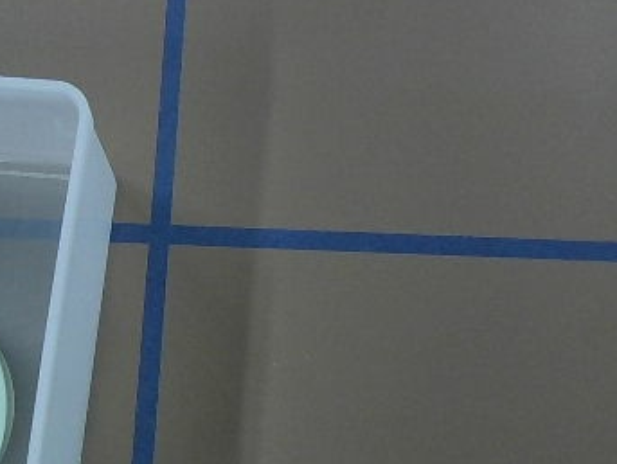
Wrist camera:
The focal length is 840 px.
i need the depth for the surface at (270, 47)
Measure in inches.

roughly 16.8 inches

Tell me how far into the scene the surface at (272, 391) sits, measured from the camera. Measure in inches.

roughly 15.7 inches

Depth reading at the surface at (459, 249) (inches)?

roughly 16.2 inches

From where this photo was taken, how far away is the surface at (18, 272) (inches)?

roughly 16.0 inches

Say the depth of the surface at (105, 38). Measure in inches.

roughly 16.8 inches

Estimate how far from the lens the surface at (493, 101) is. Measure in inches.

roughly 16.8 inches

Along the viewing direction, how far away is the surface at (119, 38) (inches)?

roughly 16.8 inches

